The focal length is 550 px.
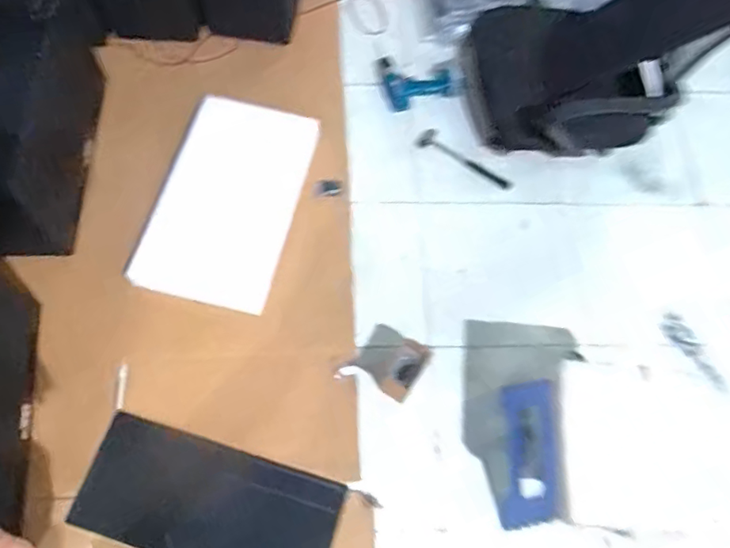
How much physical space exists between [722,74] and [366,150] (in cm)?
106.0

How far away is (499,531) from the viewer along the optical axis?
112.7 cm

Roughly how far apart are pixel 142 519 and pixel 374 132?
42.52 inches

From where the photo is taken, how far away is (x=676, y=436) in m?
1.21

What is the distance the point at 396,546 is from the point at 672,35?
125.7 cm

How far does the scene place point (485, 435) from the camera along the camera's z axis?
1.21 m

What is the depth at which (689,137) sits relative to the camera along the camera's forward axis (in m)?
1.66

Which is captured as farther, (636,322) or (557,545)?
(636,322)

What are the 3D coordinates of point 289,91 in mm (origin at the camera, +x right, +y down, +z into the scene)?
(-206, -497, 1501)

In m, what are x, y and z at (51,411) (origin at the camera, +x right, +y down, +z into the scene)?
(-0.665, 0.291, 1.168)

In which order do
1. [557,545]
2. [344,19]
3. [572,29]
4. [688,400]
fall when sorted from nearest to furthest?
[557,545], [688,400], [572,29], [344,19]

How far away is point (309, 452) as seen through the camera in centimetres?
117.9

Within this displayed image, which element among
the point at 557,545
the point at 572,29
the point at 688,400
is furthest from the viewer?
the point at 572,29

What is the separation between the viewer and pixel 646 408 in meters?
1.23

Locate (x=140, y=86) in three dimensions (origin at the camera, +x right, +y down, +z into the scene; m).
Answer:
(-0.626, -0.522, 1.539)

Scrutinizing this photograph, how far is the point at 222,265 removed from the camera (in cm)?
132.3

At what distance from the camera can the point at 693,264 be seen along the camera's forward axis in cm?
145.7

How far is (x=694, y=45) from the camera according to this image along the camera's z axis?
1.21m

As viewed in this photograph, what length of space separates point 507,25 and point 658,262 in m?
0.75

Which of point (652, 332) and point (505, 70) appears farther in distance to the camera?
point (505, 70)

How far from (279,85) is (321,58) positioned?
13.7 cm

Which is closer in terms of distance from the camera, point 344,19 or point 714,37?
point 714,37

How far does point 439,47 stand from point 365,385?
98.0 cm
